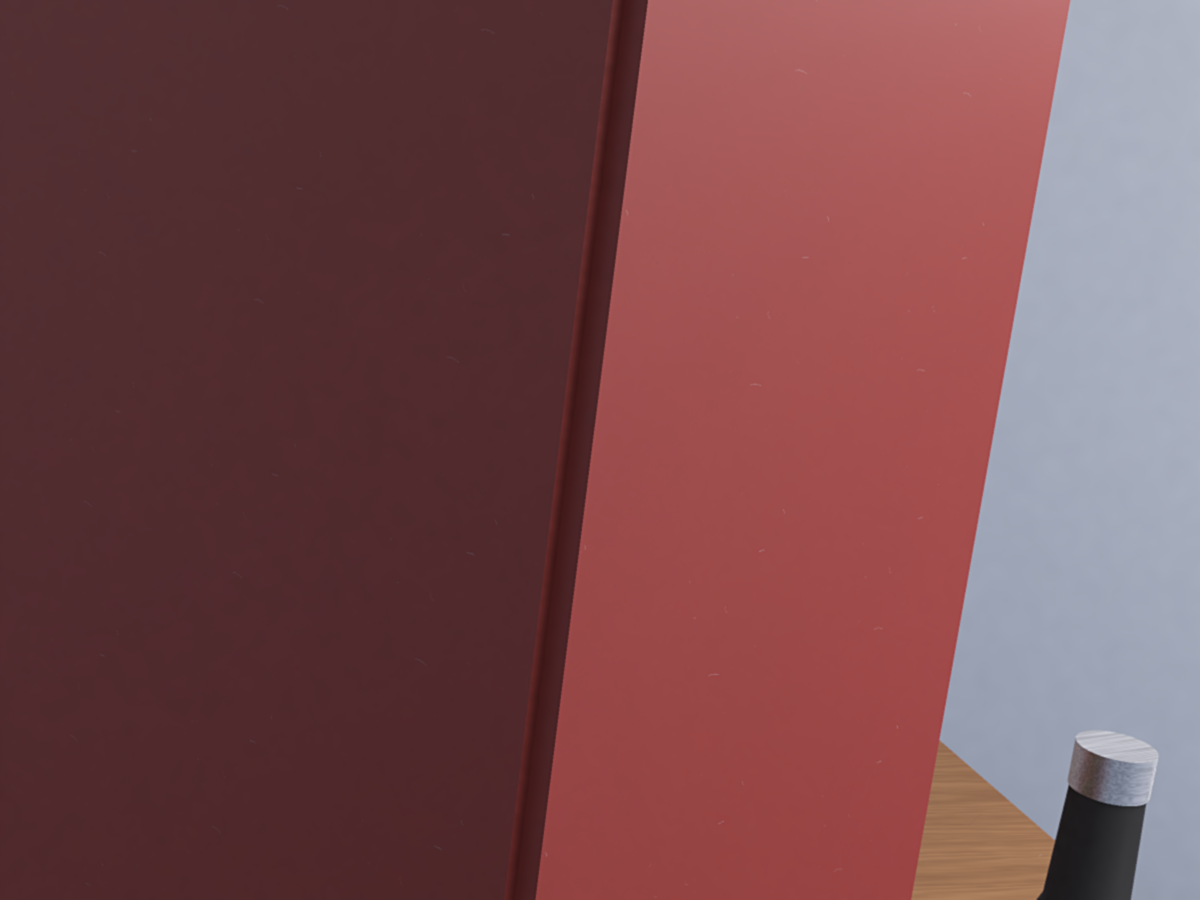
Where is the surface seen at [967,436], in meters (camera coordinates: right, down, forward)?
(0.105, -0.004, 0.494)

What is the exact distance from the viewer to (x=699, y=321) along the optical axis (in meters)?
0.391

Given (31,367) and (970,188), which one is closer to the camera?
(970,188)

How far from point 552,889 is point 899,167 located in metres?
0.197

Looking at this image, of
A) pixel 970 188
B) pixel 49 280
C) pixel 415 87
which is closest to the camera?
pixel 415 87

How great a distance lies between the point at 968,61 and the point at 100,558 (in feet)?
0.922

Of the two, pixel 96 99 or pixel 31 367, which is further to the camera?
pixel 31 367

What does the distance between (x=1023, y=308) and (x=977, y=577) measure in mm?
522

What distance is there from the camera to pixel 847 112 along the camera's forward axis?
414 mm

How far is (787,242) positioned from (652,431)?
0.194 feet

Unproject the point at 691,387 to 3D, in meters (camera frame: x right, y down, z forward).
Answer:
(0.021, -0.014, 0.394)

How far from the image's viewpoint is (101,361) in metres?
0.496

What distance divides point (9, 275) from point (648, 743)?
0.254 m

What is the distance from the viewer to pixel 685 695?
1.384 feet

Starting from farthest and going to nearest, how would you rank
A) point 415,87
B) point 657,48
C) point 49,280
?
1. point 49,280
2. point 415,87
3. point 657,48

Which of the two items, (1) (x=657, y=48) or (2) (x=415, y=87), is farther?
(2) (x=415, y=87)

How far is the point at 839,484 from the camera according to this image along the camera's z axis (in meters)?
0.450

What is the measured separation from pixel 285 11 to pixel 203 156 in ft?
0.162

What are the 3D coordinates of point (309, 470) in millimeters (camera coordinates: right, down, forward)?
(-73, 5, 435)

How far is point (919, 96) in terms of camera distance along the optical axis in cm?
43.5

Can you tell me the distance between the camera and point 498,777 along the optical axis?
1.303ft

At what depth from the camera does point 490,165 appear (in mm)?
383

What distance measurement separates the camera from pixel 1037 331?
319.1 cm
